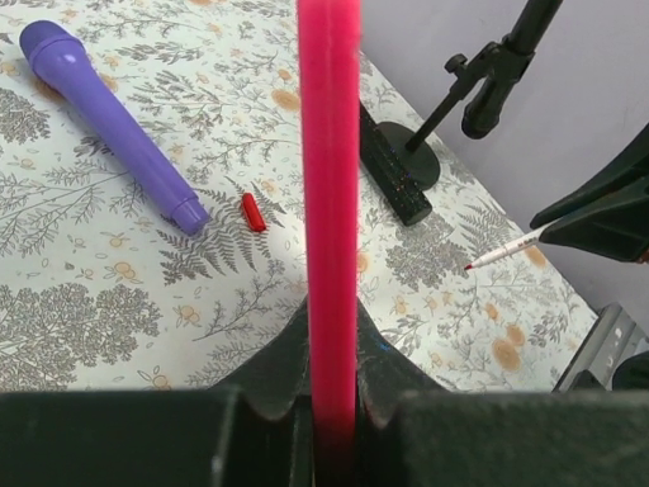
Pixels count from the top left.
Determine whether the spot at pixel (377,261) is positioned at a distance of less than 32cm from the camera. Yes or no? no
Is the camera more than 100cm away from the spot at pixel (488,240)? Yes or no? no
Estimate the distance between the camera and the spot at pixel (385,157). 60.1cm
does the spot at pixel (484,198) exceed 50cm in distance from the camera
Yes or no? yes
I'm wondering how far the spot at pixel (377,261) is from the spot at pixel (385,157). 14.2cm
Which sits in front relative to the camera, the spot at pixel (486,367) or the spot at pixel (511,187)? the spot at pixel (486,367)
